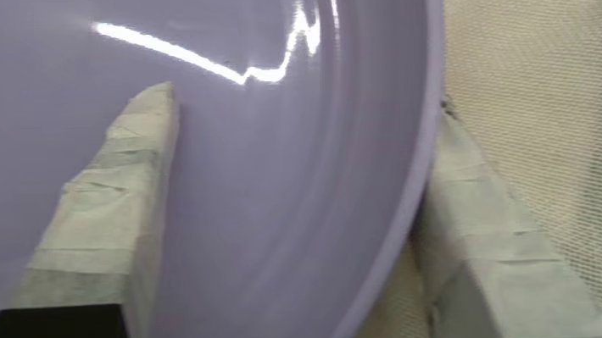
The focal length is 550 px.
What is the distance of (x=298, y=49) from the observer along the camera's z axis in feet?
0.42

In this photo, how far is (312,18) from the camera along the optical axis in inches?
5.04

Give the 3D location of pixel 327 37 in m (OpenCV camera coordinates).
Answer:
(0.006, -0.030, 0.125)

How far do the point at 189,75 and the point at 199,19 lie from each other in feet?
0.05

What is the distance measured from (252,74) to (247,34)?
11mm

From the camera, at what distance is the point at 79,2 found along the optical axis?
13.9cm

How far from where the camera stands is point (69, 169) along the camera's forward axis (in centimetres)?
13.7

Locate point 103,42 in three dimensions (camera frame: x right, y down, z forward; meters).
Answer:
(-0.053, -0.034, 0.139)

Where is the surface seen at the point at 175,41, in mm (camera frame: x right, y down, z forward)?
(-33, -33, 137)

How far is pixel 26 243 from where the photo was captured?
5.38 inches

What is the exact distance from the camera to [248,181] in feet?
0.41

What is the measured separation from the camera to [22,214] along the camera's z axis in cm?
13.8

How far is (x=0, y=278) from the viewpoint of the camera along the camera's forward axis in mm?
136

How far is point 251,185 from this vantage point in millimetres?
125
